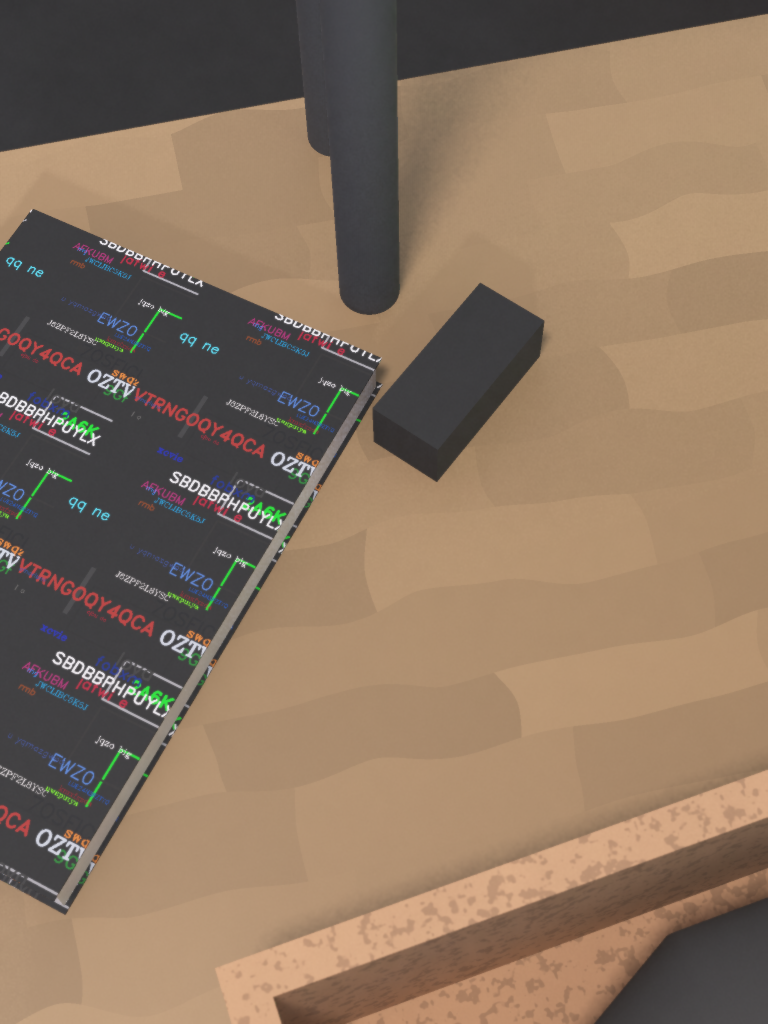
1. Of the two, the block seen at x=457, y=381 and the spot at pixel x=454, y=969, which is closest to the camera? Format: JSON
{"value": "spot at pixel x=454, y=969"}
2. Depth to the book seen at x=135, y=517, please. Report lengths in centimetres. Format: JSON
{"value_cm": 52.1}
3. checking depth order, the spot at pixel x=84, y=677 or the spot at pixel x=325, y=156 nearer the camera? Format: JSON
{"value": "spot at pixel x=84, y=677"}
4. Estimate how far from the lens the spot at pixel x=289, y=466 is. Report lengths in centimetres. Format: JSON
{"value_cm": 52.8}
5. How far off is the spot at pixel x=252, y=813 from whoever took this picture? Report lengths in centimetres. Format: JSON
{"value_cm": 49.4}
